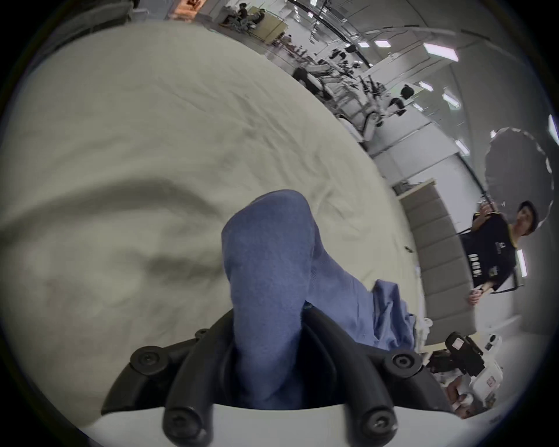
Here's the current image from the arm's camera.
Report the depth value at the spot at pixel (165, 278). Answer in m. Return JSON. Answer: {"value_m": 0.088}
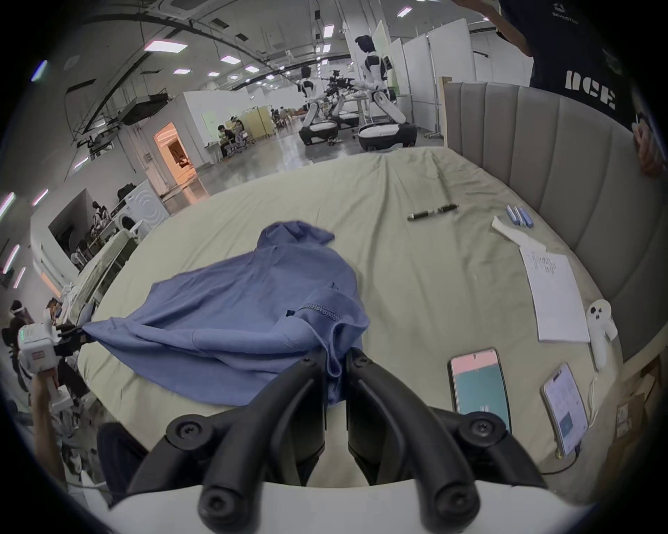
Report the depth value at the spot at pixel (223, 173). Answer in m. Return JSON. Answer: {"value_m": 3.918}
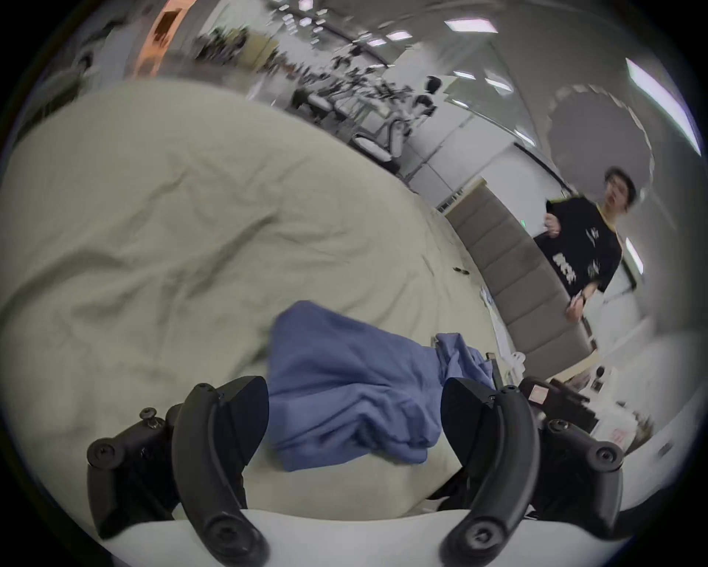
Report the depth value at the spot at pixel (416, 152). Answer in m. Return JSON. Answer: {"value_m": 3.220}
